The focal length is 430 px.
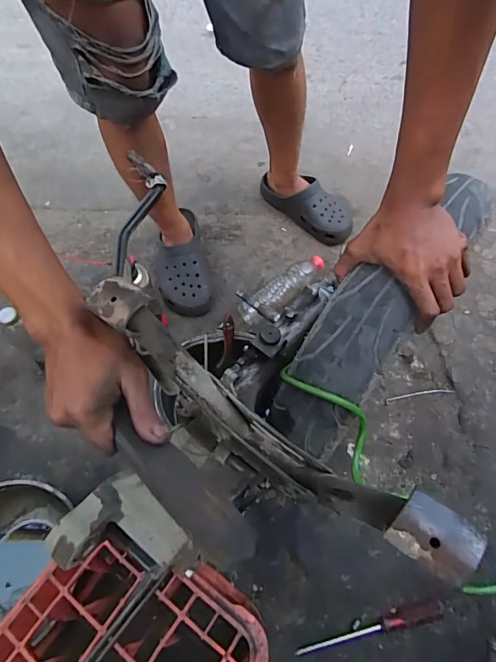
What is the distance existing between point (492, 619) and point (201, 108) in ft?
4.441

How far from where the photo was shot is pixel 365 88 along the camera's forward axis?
1.300m

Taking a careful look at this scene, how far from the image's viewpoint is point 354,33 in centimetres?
144.3

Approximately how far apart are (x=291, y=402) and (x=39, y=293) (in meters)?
0.290

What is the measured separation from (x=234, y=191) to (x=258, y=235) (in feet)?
0.548

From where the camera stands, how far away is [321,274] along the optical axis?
3.254 feet

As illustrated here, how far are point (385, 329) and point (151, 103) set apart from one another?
0.439 meters

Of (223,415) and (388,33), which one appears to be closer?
(223,415)

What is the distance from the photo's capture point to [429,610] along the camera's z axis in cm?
69.7

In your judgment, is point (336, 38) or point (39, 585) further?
point (336, 38)

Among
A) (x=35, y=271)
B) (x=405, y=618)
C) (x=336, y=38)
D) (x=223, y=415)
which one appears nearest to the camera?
(x=35, y=271)

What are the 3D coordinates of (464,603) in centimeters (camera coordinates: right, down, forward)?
(35.3, 44.3, 71.3)

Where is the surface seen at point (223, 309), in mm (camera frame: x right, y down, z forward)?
(-55, -50, 960)

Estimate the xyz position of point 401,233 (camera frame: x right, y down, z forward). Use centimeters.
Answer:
(15.2, -9.7, 41.7)

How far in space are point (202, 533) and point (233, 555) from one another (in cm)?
2.6

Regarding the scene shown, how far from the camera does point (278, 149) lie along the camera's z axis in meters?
0.904

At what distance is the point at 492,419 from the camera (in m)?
0.827

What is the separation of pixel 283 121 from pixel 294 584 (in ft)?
2.767

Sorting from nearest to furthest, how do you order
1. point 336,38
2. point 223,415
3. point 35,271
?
1. point 35,271
2. point 223,415
3. point 336,38

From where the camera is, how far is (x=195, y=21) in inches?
53.43

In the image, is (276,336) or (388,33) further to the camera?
(388,33)

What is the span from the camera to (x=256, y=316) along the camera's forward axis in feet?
2.997

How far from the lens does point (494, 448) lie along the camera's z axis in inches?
31.73
